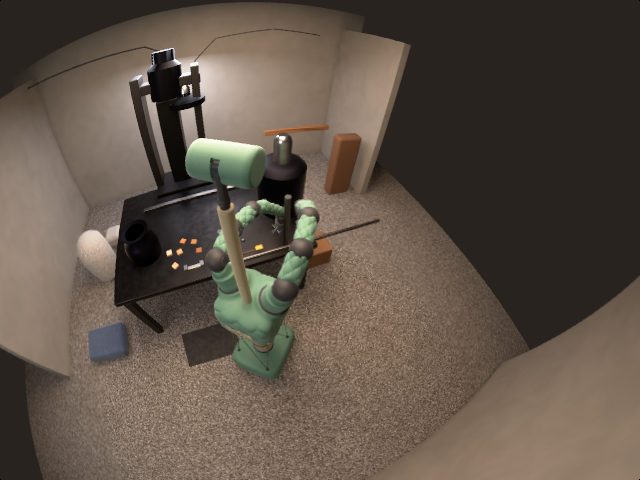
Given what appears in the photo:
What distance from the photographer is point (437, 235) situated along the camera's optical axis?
3.332 meters

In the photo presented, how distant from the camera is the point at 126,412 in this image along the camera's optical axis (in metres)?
1.303

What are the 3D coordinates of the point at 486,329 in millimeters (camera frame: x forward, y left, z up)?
(2395, -2111, -1135)

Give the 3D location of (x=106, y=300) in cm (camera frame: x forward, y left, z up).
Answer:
(194.3, 246.8, -69.9)

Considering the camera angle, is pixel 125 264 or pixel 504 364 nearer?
pixel 125 264

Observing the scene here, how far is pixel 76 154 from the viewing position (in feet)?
6.653

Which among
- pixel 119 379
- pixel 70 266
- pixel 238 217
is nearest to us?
pixel 238 217

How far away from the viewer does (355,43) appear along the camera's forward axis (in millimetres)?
2524

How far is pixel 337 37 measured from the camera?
8.834 ft

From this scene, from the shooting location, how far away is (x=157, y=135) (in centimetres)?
266.5

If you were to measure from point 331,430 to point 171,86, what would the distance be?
3.156 meters

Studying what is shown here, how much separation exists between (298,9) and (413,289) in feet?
12.994

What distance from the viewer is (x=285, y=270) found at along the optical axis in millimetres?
993

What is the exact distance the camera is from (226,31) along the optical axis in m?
2.055

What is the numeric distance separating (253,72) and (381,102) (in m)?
1.795

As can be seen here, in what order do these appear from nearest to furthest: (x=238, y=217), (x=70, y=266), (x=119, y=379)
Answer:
1. (x=238, y=217)
2. (x=119, y=379)
3. (x=70, y=266)

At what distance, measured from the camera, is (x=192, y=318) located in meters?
2.085

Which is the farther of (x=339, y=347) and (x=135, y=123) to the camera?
(x=135, y=123)

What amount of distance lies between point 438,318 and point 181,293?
113.16 inches

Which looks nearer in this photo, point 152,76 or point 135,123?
point 152,76

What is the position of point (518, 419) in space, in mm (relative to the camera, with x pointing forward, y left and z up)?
(884, -1330, -1203)

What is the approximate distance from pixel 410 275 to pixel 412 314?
52.6 cm

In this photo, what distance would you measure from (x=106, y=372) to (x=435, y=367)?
341.3cm
